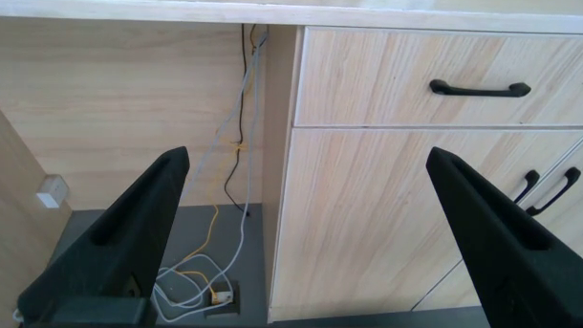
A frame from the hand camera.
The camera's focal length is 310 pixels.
Between the point at x=507, y=178 and the point at x=265, y=58, the greater distance from the camera belongs to the point at x=265, y=58.
The distance of the point at x=481, y=119 from the point at x=507, y=178 is about 18 centimeters.
The point at x=372, y=258 and the point at x=265, y=58 are 56 centimeters apart.
